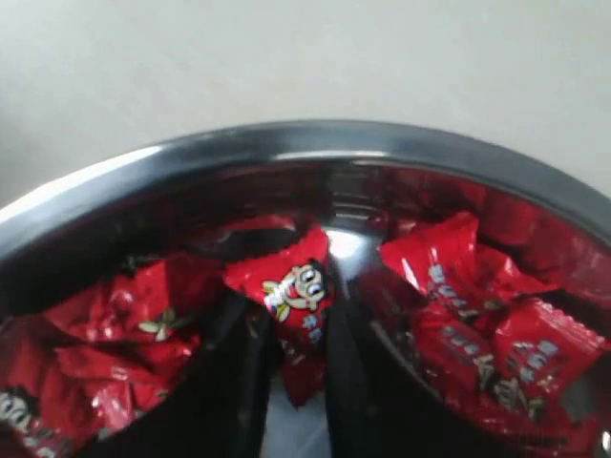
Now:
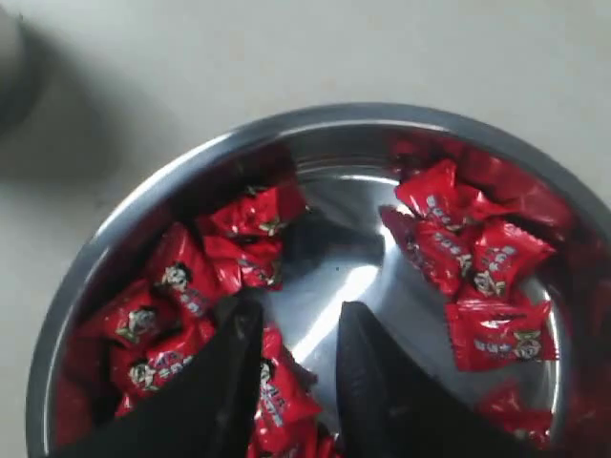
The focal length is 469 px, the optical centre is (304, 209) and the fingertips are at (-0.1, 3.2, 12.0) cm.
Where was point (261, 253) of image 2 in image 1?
[164, 360]
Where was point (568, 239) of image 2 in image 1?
out of view
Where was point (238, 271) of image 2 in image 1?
[125, 392]
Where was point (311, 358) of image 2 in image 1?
out of view
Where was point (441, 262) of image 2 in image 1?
[451, 370]
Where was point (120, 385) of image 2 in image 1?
out of view
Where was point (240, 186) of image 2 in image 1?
[119, 254]
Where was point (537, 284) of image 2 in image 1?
[583, 392]
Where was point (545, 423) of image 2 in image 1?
out of view
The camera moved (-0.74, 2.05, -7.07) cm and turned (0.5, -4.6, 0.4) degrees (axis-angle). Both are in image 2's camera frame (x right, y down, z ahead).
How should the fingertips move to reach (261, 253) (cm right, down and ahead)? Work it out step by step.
Match in image 1: (164, 360)
Lens distortion: small
With the camera's turn undone = (164, 360) rotated by (-0.5, 4.6, -0.4) degrees = (205, 362)
Disparity in y = 362 - 253 = 109 px
Pixels from centre = 362 - 209 = 153 px
Depth = (focal length × move down - pixels from centre × move ahead) / disparity = (469 × 2.05 - 153 × (-7.07)) / 109 = (961.45 - (-1081.71)) / 109 = 2043.16 / 109 = 18.7 cm
Right of the camera = (x - centre x) × depth / focal length = (261 - 304) × 18.7 / 469 = -1.7 cm
Down from the camera = (y - centre y) × depth / focal length = (253 - 209) × 18.7 / 469 = 1.8 cm
From the fingertips = (right, down, depth) - fingertips = (-1.7, 1.8, 18.7) - (-0.1, 3.2, 12.0) = (-1.6, -1.4, 6.7) cm
Between the fingers? no
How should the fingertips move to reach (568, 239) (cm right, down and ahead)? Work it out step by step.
Match in image 1: out of view, so can't triangulate
Depth ≈ 18.3 cm
Right of the camera = (x - centre x) × depth / focal length = (568 - 304) × 18.3 / 469 = 10.3 cm
Down from the camera = (y - centre y) × depth / focal length = (239 - 209) × 18.3 / 469 = 1.2 cm
From the fingertips = (right, down, depth) - fingertips = (10.3, 1.2, 18.3) - (-0.1, 3.2, 12.0) = (10.4, -2.0, 6.3) cm
Between the fingers? no
